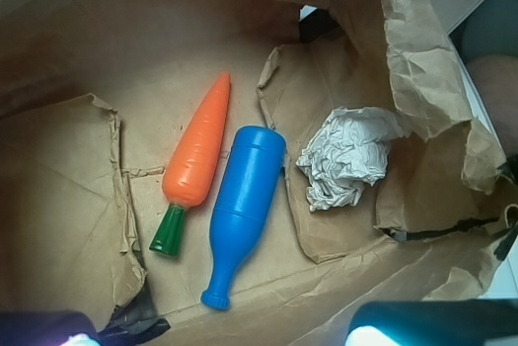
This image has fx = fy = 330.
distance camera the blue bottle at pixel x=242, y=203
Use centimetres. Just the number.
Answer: 19.0
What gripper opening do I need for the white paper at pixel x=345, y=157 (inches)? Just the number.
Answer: 1.6
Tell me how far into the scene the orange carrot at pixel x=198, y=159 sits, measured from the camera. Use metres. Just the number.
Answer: 0.200
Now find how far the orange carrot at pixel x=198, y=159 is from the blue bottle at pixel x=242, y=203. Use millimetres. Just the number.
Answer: 38
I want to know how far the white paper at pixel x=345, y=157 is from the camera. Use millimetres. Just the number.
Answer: 180
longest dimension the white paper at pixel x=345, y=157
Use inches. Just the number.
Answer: 2.8
